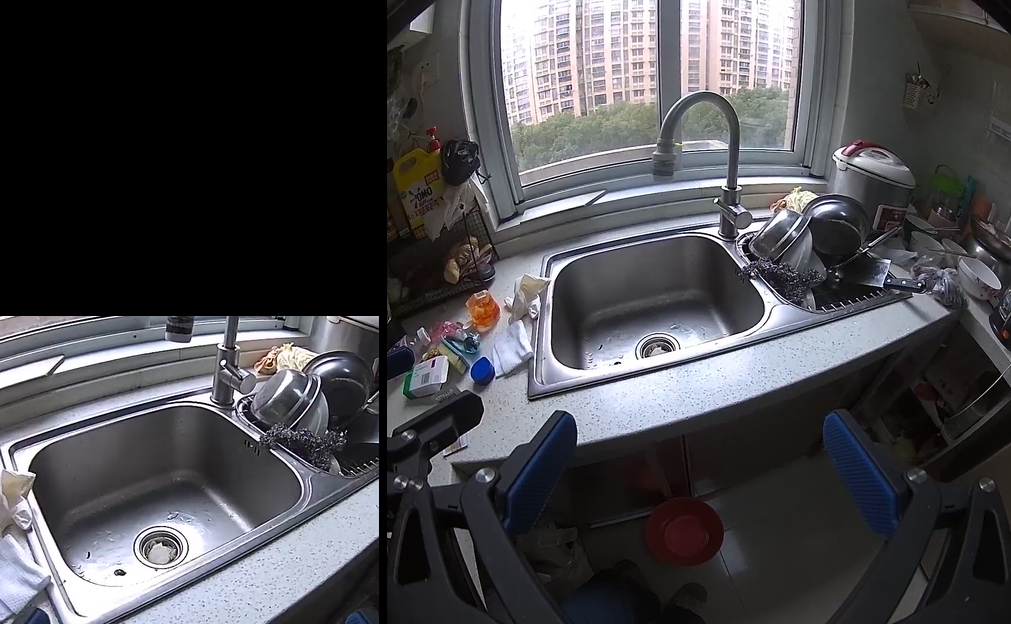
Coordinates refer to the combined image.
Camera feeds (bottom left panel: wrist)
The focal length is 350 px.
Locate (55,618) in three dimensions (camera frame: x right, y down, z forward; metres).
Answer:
(-0.144, 0.154, 0.326)

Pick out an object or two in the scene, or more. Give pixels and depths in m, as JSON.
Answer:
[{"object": "sink", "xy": [77, 615], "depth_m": 0.329}, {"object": "drain strainer", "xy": [160, 549], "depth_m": 0.667}]

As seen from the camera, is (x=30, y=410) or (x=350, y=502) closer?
(x=350, y=502)

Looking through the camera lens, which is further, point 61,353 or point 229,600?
point 61,353

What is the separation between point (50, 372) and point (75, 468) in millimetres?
200

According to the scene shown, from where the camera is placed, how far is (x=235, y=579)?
379mm

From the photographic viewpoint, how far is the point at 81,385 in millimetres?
672

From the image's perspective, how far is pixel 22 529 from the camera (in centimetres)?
41.5

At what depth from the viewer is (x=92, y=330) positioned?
73.1 centimetres

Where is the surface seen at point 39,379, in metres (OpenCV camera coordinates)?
(-0.289, -0.181, 0.618)

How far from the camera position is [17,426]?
2.026 feet

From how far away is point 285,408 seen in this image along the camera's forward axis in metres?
0.63

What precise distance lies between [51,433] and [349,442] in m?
0.60

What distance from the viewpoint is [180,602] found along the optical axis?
1.160ft

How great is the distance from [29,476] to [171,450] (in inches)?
14.42

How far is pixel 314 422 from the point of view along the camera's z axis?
1.982 feet

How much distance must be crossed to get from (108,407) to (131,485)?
0.585ft

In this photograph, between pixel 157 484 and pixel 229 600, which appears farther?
pixel 157 484
